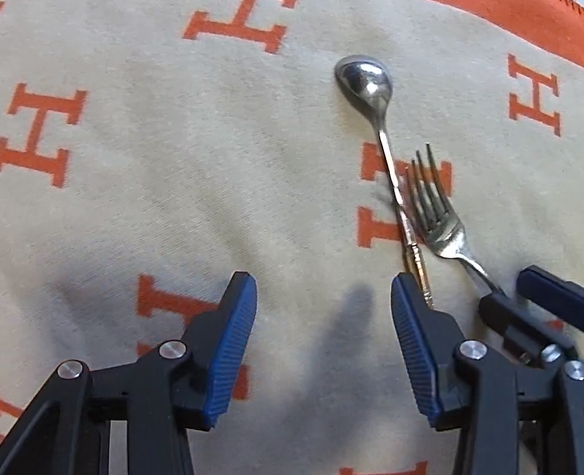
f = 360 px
Query: What is the depth value of the spoon at (x=364, y=86)? [millimeters]
Result: 150 millimeters
Query: How far from the camera would you say the point at (x=39, y=155) is? [millimeters]
Result: 131 millimeters
Query: What's the depth to the point at (x=276, y=111)? [millimeters]
Result: 147 millimeters
Query: What depth would a depth sensor at the camera report for the point at (x=408, y=75)? [millimeters]
Result: 156 millimeters
